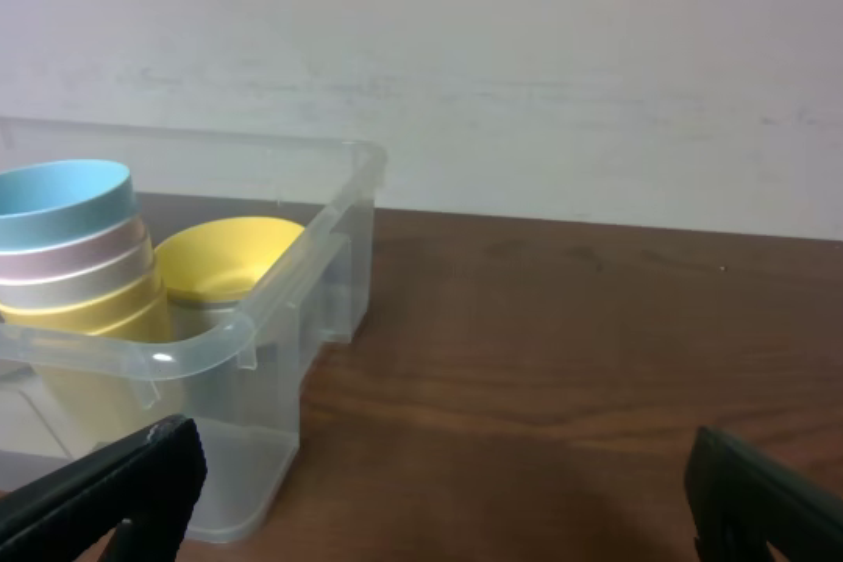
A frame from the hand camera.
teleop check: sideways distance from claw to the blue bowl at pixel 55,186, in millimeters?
199 mm to the left
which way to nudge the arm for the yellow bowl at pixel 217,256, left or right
left
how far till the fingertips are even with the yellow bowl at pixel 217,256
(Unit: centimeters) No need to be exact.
around 29 cm
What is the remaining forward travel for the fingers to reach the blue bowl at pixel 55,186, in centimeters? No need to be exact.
around 18 cm
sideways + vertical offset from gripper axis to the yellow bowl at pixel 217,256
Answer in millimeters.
171 mm to the left / 75 mm down
